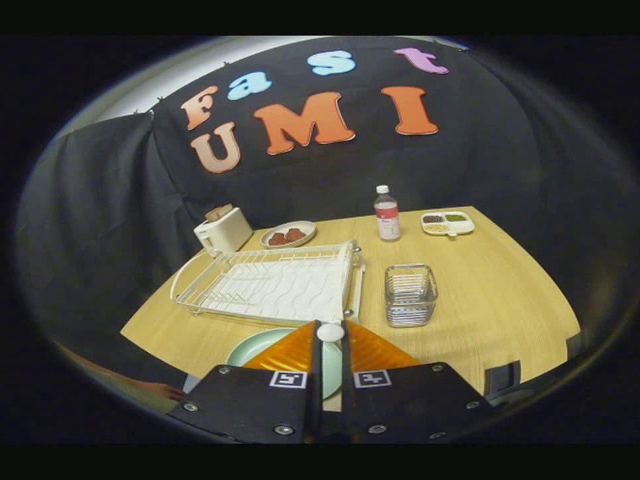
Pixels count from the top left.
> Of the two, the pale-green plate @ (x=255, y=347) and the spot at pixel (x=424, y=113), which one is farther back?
spot at pixel (x=424, y=113)
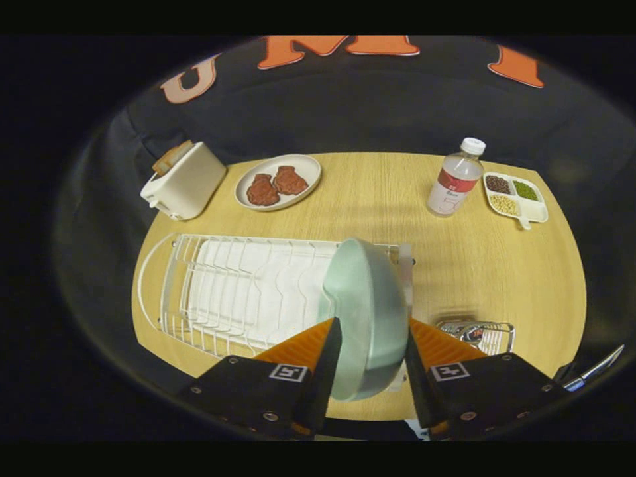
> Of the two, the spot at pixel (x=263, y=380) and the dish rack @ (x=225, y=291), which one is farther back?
dish rack @ (x=225, y=291)
